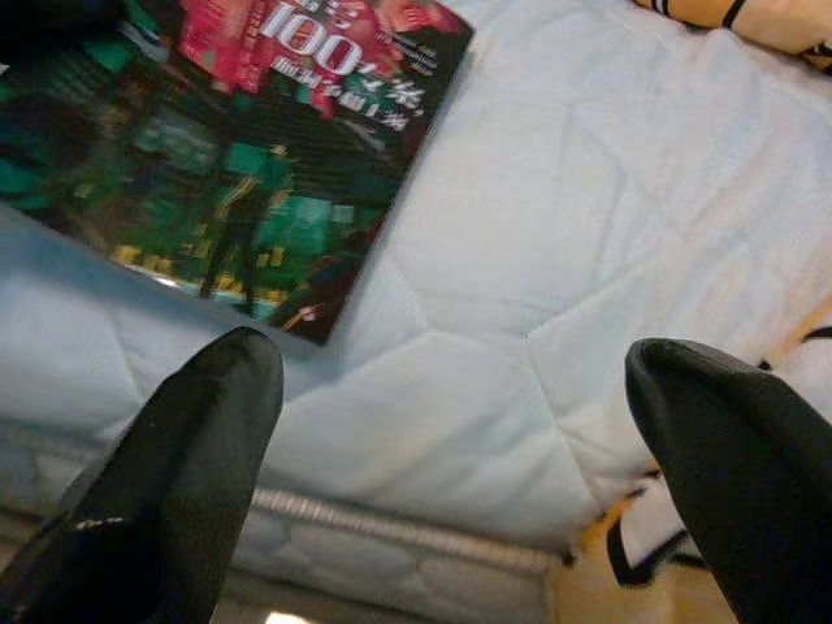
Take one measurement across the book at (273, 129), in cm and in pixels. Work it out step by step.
Actual size: about 13.7 cm
Edges: (77, 36), (397, 189)
Size in the image = sqrt((397 - 77)^2 + (189 - 36)^2) = 355 px
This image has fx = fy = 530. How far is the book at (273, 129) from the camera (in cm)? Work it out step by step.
Distance = focal length * actual size / size in the image = 530 * 13.7 / 355 = 20.5 cm
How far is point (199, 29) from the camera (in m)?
0.224
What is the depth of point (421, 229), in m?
0.227
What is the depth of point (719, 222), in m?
0.240
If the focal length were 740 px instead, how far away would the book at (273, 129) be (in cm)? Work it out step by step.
Distance = focal length * actual size / size in the image = 740 * 13.7 / 355 = 28.6 cm
